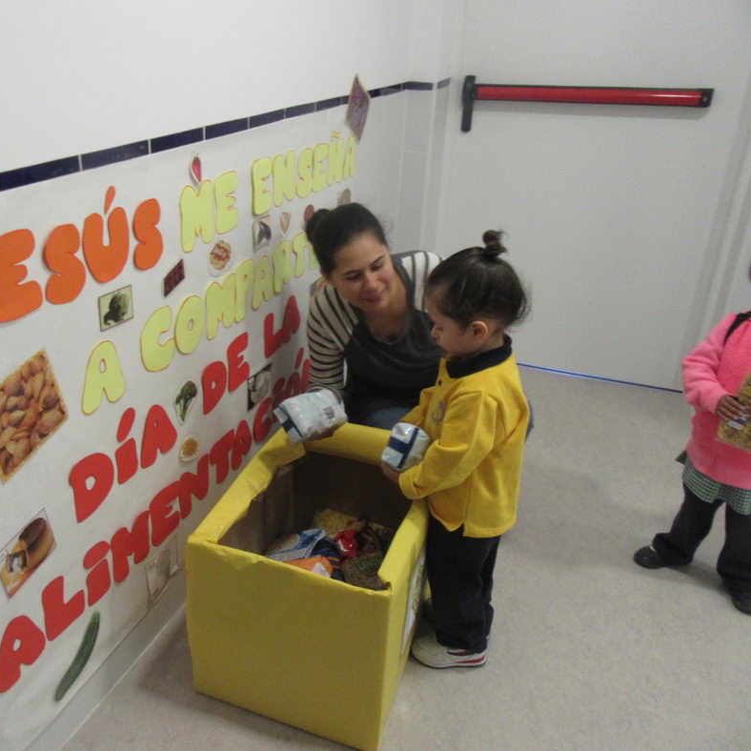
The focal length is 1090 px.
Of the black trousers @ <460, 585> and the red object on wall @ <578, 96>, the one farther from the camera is the red object on wall.
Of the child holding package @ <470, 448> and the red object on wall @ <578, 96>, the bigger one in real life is the child holding package.
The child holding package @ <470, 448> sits 232 centimeters from the camera.
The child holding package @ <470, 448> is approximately 30 centimeters in width.
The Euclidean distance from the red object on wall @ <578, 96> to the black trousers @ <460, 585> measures 189 centimeters.
